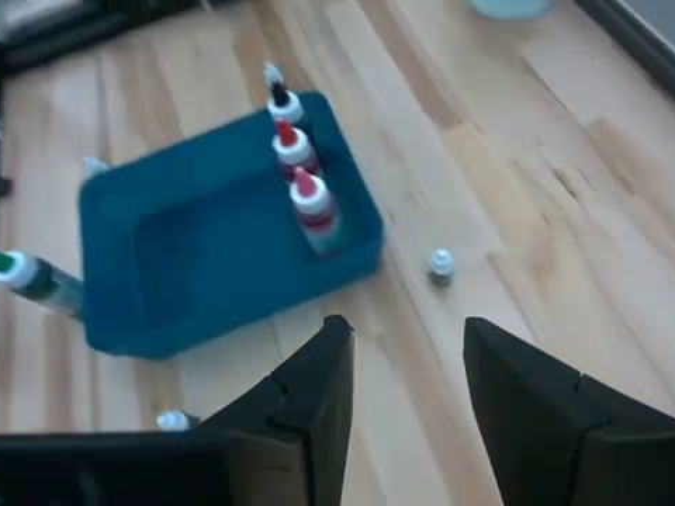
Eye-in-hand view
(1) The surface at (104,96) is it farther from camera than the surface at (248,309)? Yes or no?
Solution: Yes.
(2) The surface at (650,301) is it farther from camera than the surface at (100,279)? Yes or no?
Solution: No.
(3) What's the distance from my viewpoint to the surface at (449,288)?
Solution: Roughly 395 millimetres.
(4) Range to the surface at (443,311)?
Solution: Roughly 387 millimetres.
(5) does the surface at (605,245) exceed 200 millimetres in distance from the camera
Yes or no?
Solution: Yes.
